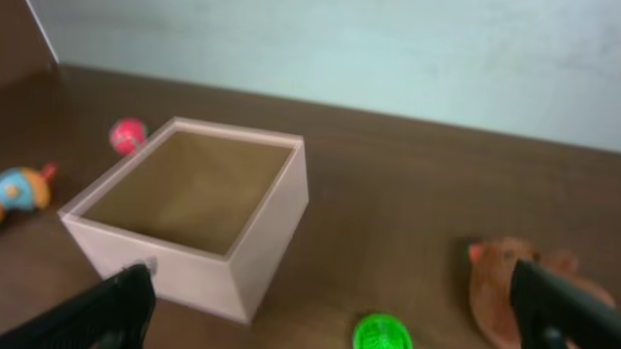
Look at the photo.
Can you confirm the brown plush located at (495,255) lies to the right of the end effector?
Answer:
yes
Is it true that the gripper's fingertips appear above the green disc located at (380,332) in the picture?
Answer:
yes
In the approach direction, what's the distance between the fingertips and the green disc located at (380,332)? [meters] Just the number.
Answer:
0.151
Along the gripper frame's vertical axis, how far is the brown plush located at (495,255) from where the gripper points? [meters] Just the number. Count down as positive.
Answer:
0.158
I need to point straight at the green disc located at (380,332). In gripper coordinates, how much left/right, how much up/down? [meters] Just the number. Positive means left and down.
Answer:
-0.052, 0.211
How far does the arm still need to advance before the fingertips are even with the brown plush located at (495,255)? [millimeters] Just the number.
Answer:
194
